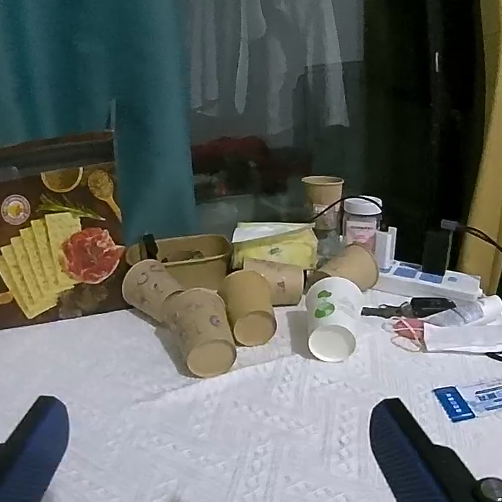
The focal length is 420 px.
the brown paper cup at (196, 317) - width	2 in
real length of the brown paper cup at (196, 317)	4 in
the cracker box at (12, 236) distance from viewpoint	21 in
